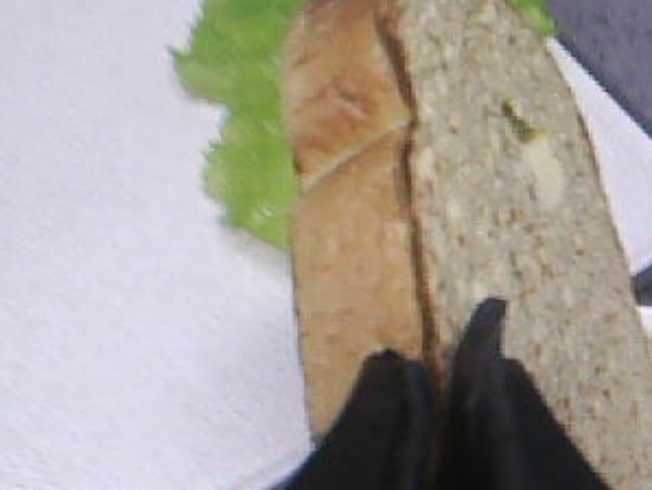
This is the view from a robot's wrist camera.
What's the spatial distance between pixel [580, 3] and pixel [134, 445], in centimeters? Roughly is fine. Looks like 24 centimeters.
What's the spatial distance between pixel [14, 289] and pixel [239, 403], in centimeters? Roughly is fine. Looks like 8 centimeters.
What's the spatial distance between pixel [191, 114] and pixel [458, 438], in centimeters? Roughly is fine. Looks like 28 centimeters.
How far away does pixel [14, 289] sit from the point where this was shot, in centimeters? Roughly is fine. Depth: 33 centimeters.
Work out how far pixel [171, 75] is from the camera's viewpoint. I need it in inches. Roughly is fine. Its depth is about 15 inches.
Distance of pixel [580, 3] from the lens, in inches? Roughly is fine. Pixel [580, 3] sits about 17 inches away.
